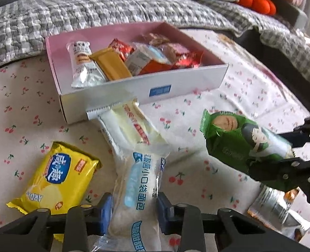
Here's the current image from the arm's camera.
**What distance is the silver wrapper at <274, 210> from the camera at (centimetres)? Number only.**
17.2

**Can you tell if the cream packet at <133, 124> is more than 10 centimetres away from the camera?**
Yes

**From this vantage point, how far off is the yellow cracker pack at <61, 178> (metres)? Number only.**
0.159

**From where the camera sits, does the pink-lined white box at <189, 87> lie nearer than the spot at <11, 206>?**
No

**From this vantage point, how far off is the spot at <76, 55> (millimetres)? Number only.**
281

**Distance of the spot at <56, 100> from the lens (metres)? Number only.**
0.252

